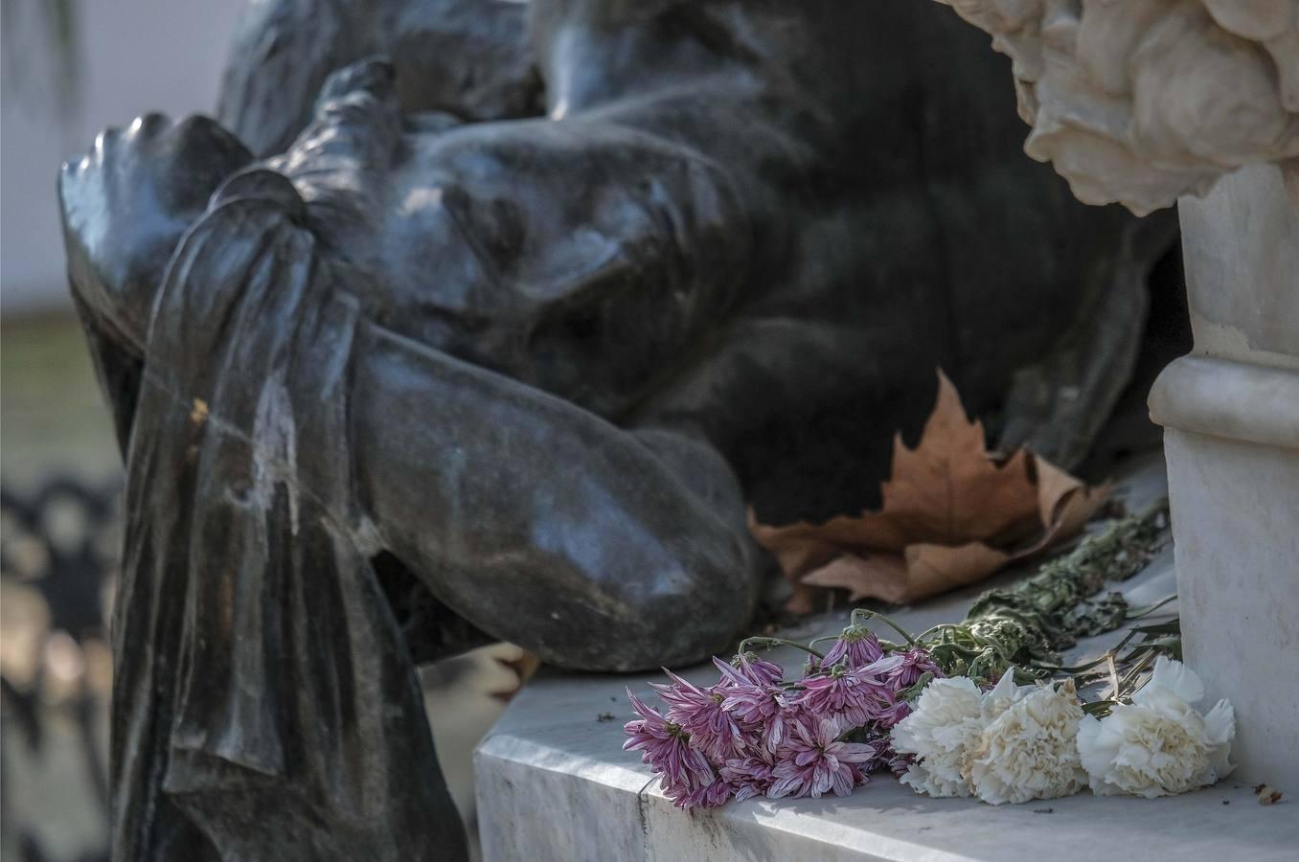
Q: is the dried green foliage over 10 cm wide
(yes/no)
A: No.
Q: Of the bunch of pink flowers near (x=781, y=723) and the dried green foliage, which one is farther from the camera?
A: The dried green foliage.
